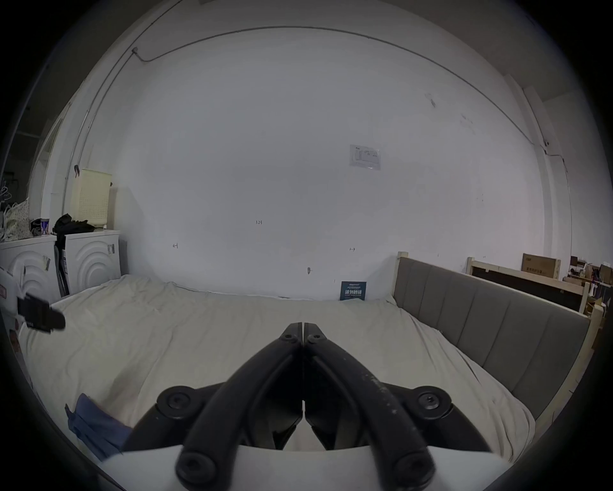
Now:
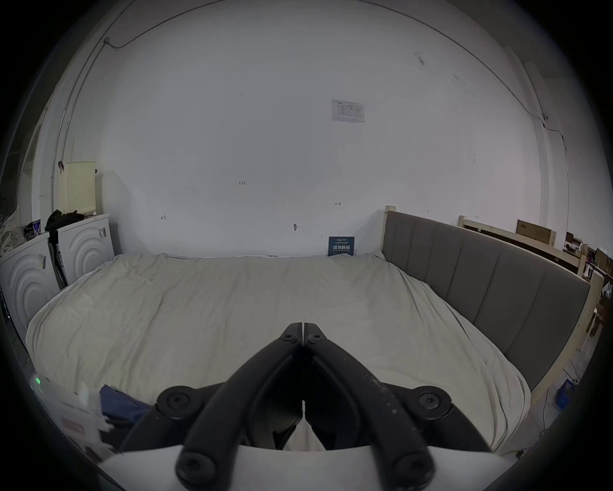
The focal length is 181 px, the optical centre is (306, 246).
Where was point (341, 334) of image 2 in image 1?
hidden
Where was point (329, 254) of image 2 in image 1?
[341, 299]
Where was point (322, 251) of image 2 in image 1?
[334, 295]
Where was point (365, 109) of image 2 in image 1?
[381, 154]
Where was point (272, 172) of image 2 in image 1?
[290, 214]
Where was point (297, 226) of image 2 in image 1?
[310, 269]
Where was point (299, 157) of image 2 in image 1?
[317, 201]
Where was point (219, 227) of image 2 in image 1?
[232, 263]
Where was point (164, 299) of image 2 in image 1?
[175, 334]
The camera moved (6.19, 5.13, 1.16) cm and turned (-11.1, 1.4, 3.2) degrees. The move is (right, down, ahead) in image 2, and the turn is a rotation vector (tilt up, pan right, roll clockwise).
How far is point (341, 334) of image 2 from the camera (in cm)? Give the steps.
Match in image 1: hidden, so can't triangulate
Estimated depth ~ 47.0 cm
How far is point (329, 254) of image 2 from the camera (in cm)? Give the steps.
Match in image 1: (341, 299)
Lens distortion: small
With the camera's turn undone = (341, 299) rotated by (11.1, -1.4, -3.2) degrees = (337, 261)
Shift in x = 337 - 329 = 8 px, too small to triangulate
Estimated depth ~ 123.1 cm
